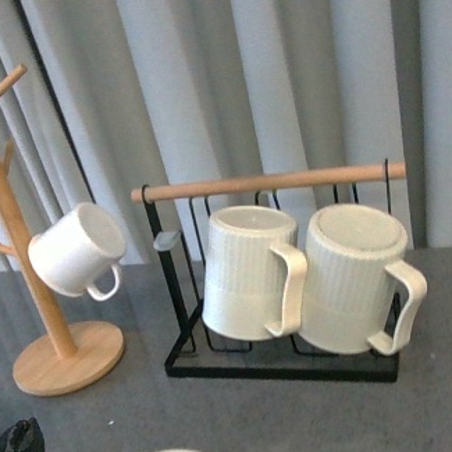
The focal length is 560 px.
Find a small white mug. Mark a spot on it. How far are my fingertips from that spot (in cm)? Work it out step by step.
Where the fingertips would meet: at (248, 430), depth ~ 10.0 cm
Small white mug: at (85, 244), depth ~ 53.0 cm
Forward = object depth - fingertip depth = 53.0 - 10.0 = 43.0 cm
Right of the fingertips ~ -12.2 cm
Down from the fingertips ~ -8.1 cm
Distance = sqrt(forward**2 + right**2 + down**2) = sqrt(43.0**2 + (-12.2)**2 + (-8.1)**2) = 45.4 cm
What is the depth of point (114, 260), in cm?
55.3
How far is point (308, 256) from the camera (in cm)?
43.9
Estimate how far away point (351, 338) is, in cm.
45.5
